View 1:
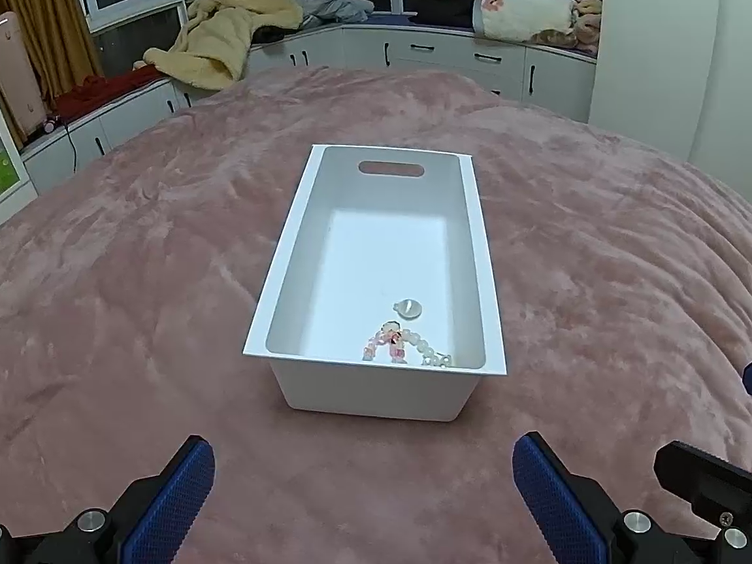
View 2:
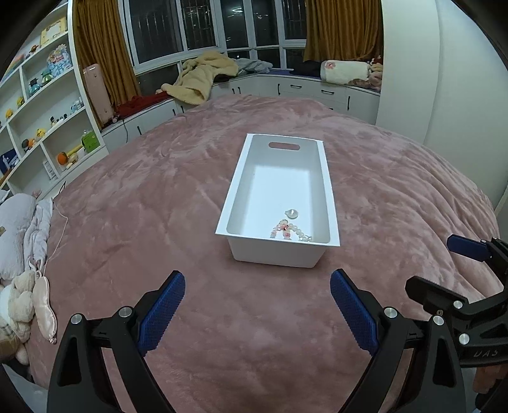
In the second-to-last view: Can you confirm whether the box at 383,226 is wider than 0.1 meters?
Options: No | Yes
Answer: Yes
